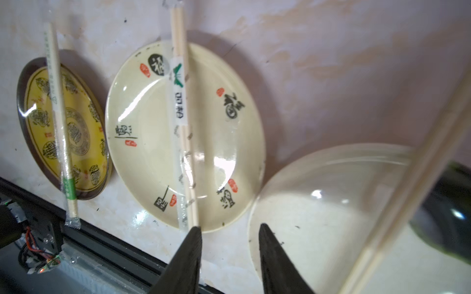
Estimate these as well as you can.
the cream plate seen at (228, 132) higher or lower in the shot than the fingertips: Higher.
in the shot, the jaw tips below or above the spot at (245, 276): Above.
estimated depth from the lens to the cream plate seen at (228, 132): 0.133 m.
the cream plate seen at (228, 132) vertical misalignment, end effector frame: Up: 0.035 m.
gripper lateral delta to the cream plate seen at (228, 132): Left: 0.002 m.
